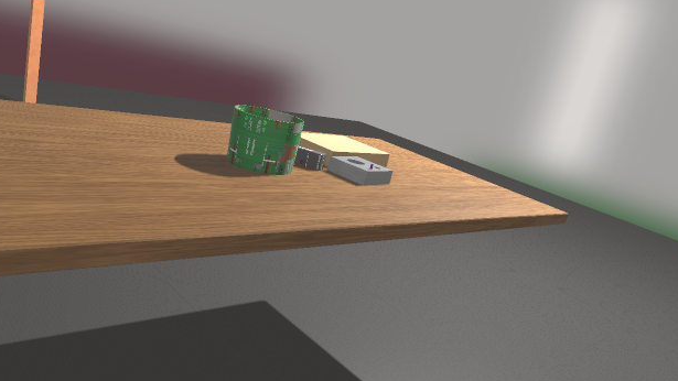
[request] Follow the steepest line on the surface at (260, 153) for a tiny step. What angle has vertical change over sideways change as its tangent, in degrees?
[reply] 88°
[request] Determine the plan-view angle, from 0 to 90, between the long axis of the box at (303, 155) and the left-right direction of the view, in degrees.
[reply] 17°
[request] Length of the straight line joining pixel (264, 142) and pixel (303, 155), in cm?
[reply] 16.6 cm
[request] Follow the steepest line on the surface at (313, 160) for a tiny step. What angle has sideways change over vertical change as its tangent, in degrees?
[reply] 1°
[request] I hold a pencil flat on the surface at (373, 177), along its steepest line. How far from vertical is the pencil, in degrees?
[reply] 0°
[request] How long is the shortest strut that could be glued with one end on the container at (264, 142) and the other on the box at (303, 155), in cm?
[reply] 3.7 cm
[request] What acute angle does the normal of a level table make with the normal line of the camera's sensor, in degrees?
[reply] 76°
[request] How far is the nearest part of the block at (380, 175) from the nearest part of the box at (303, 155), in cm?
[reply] 1.1 cm
